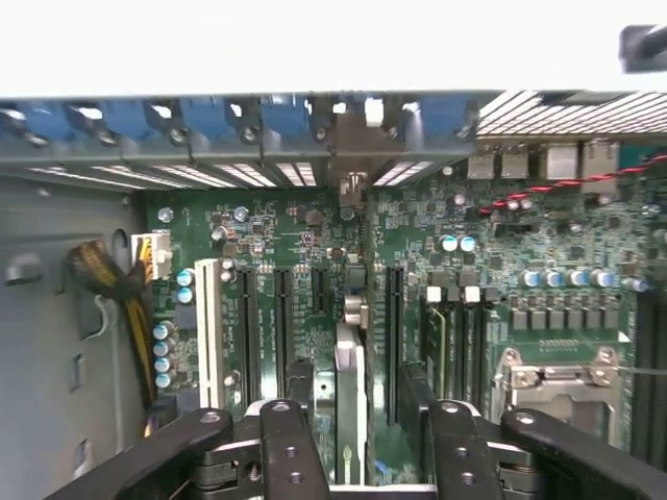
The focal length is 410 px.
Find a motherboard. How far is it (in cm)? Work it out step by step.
Pixel: (485, 280)
Endpoints: (155, 353), (643, 291)
Size in the image = sqrt((643 - 155)^2 + (353 - 291)^2) = 492 px
True size: about 27.5 cm
Depth = focal length * true size / size in the image = 410 * 27.5 / 492 = 22.9 cm
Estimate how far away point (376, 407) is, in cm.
23.4
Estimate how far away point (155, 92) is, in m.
0.08
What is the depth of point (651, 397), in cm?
23.5
